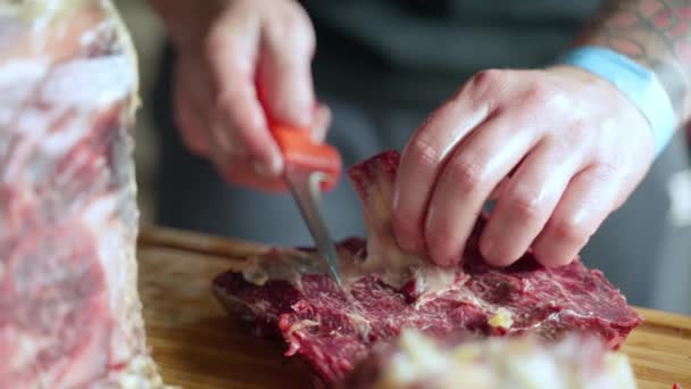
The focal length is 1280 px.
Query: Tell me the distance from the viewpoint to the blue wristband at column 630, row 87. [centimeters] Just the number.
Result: 61
